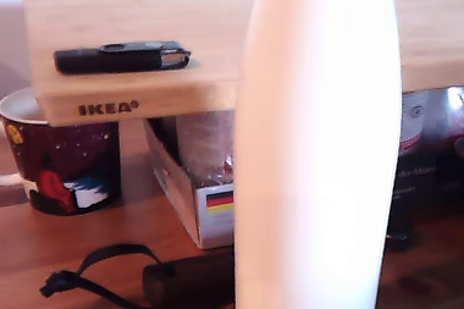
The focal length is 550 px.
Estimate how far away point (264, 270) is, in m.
0.235
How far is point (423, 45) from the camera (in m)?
0.399
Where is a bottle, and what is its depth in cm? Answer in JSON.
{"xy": [318, 111], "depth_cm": 19.6}
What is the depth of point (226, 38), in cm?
38.0
